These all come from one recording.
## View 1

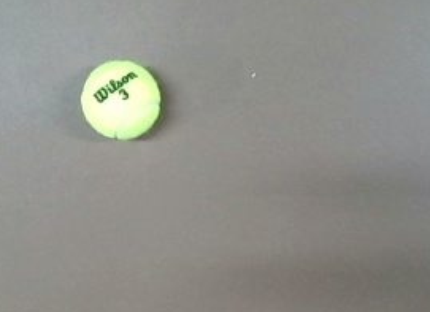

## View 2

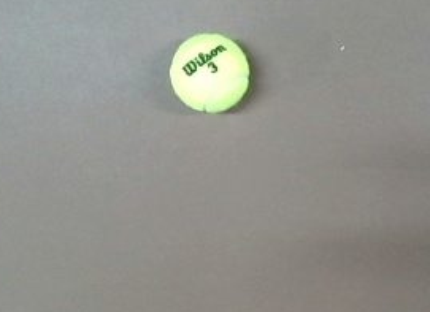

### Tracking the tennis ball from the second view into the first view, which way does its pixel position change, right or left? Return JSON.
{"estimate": "left"}

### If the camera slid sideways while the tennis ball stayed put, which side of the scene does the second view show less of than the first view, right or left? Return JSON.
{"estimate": "right"}

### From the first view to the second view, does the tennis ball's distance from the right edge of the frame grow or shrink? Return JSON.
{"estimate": "shrink"}

